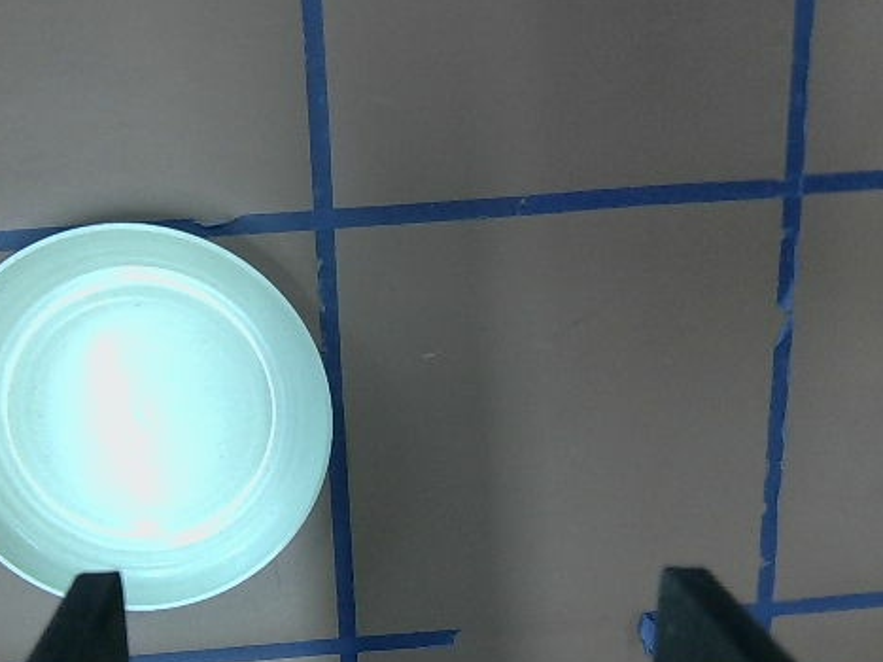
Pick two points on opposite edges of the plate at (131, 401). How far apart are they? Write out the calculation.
Actual size ≈ 19.8 cm
Edges: (129, 224), (129, 606)
Size in the image = 606 - 224 = 382 px
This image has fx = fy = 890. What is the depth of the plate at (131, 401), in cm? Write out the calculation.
Depth = focal length × actual size / size in the image = 890 × 19.8 / 382 = 46.1 cm
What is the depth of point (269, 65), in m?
0.422
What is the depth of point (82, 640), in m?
0.121
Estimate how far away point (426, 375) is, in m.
0.462
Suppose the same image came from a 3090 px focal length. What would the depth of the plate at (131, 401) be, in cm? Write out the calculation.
Depth = focal length × actual size / size in the image = 3090 × 19.8 / 382 = 160.2 cm
